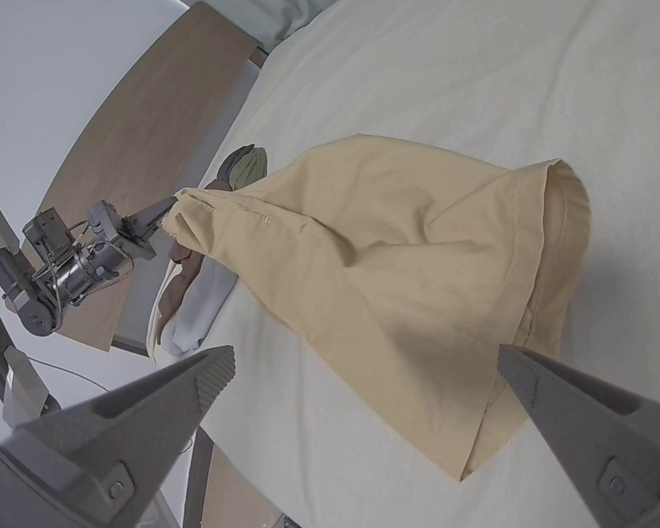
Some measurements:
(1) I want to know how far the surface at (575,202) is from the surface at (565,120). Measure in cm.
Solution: 9.8
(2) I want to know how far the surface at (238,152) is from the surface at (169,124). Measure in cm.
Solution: 55.5
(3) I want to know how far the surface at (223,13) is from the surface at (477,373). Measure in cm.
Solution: 159.1
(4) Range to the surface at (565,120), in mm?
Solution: 165
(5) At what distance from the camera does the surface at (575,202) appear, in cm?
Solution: 13.0
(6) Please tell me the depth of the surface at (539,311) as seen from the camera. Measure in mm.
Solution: 146
